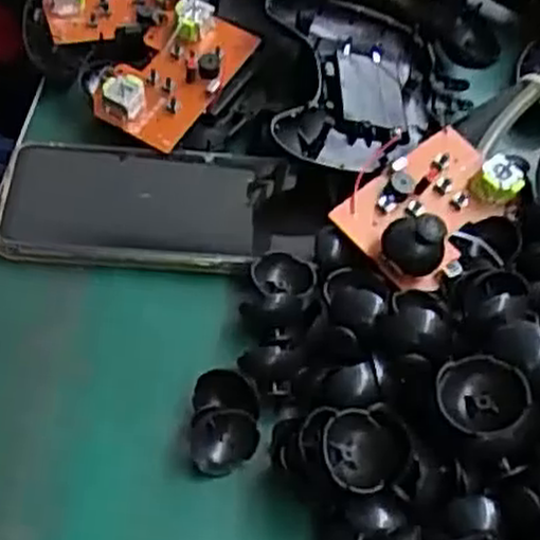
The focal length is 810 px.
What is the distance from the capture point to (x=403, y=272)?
36.6cm

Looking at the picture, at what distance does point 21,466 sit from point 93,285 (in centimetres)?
9.7

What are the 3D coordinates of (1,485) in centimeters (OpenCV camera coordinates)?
(-10.3, 8.3, 29.7)

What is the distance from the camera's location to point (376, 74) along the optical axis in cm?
46.1

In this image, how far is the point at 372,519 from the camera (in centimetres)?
29.2

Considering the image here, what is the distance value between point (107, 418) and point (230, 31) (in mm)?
252

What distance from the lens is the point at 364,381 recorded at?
324 mm

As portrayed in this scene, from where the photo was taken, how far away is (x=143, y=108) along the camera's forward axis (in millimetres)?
429

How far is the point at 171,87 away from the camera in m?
0.439

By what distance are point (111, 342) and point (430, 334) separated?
0.130 metres

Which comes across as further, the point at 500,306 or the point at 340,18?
the point at 340,18

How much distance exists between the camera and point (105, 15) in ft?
1.656

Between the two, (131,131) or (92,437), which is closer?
(92,437)

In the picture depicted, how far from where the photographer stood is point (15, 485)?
298 millimetres

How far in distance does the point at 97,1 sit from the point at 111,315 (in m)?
0.245

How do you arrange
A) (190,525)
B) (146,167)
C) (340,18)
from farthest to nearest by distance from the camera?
(340,18)
(146,167)
(190,525)

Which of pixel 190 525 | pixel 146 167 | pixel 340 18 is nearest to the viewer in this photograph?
pixel 190 525

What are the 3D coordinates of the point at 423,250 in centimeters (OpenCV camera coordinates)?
(6.3, -0.8, 36.2)

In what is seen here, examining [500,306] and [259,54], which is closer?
[500,306]

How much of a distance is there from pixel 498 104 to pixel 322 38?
3.89 inches

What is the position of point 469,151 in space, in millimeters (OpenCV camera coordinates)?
(95, -57, 421)

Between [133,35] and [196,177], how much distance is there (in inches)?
4.45

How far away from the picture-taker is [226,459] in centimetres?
31.3
